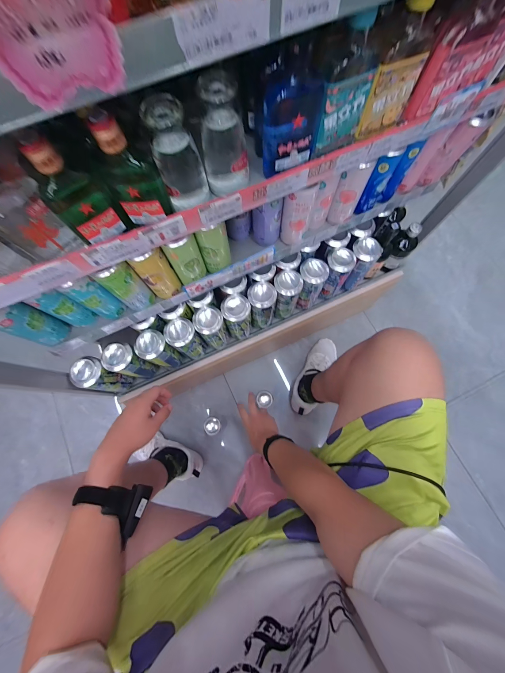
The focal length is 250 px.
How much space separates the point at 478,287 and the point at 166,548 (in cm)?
148.4

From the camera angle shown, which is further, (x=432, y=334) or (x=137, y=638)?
(x=432, y=334)

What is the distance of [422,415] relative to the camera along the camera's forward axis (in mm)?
398

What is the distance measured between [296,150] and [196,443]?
92.1 cm

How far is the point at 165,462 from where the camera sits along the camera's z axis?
0.77 metres

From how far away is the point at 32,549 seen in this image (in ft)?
1.29

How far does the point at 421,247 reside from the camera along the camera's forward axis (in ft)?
3.97

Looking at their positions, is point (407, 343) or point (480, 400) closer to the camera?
point (407, 343)

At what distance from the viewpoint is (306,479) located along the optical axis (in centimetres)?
39.3

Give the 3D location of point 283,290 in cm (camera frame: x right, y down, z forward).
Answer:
(7.3, -10.8, 59.5)

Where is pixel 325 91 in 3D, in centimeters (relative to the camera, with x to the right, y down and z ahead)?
(8.5, -28.6, 29.4)

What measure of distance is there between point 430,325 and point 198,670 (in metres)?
1.24

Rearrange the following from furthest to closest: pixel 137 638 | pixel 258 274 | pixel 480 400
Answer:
1. pixel 480 400
2. pixel 258 274
3. pixel 137 638

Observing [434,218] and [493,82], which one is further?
[434,218]

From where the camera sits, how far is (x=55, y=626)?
0.30m

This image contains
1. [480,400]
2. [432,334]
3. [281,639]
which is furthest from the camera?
[432,334]

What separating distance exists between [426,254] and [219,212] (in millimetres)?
1234

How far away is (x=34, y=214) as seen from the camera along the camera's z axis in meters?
0.27

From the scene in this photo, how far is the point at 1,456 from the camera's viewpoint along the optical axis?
106.2 cm

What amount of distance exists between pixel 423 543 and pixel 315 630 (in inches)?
5.24

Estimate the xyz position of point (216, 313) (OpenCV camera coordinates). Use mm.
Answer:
(-78, -50, 544)

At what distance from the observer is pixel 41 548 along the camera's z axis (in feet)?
1.31

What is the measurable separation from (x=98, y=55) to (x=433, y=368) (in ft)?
1.78
